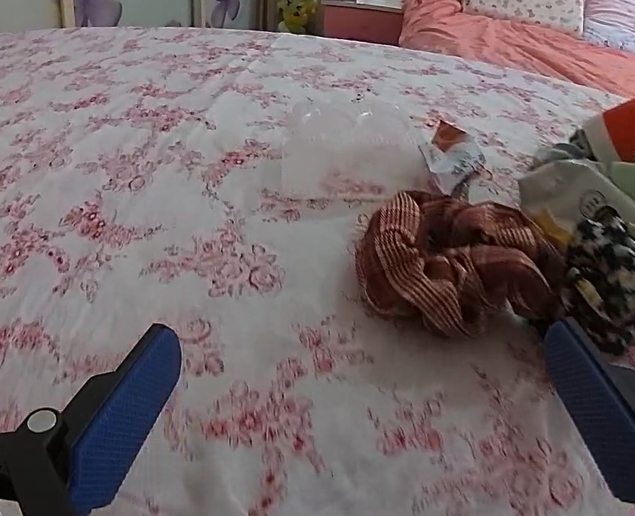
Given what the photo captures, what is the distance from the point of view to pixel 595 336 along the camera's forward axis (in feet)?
0.508

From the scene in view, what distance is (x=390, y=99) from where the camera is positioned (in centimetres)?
37.6

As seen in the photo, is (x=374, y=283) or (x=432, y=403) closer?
(x=432, y=403)

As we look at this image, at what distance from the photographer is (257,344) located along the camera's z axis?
7.38 inches

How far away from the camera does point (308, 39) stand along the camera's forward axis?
0.501 metres

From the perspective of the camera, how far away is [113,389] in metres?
0.085

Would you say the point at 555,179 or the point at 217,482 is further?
the point at 555,179

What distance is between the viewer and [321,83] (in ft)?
1.287

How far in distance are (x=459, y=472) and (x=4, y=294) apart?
23.0cm

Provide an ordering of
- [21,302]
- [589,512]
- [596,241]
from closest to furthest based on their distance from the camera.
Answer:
[589,512] → [596,241] → [21,302]

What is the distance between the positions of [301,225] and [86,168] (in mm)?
162

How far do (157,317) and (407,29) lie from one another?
180.8 centimetres

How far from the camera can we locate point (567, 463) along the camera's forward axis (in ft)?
0.474

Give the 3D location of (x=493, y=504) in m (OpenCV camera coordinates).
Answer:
(0.062, 0.095, 0.136)

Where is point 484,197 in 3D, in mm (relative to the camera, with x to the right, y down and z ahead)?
(109, -38, 273)

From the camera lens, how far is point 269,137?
1.030 feet

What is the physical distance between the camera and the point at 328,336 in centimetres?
19.2

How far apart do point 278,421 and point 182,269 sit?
9.4 cm

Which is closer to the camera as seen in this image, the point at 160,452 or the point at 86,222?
the point at 160,452

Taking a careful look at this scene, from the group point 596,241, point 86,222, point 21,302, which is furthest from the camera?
point 86,222

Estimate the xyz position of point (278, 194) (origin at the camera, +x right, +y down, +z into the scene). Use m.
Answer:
(-0.024, -0.038, 0.264)

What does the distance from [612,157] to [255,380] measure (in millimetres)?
278

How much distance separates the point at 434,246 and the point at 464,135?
0.111m
